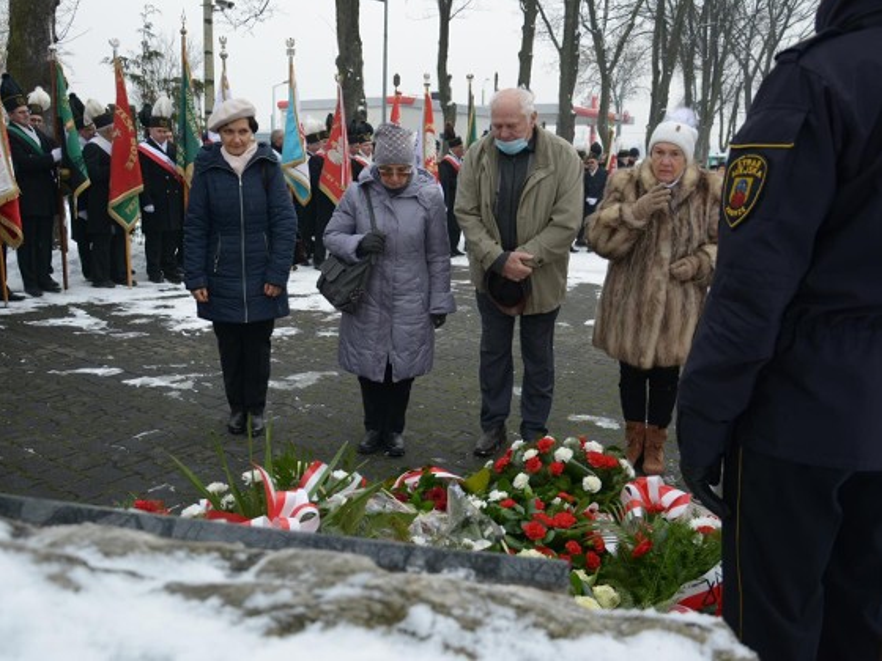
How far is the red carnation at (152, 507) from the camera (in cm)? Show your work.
Edges: (132, 505), (168, 509)
Physical size ≈ 12.0 cm
Size in pixels = √((168 - 132)² + (509 - 505)²) = 36 px
Focal length ≈ 840 px
Distance = focal length · physical size / size in pixels = 840 · 12.0 / 36 = 280.0 cm
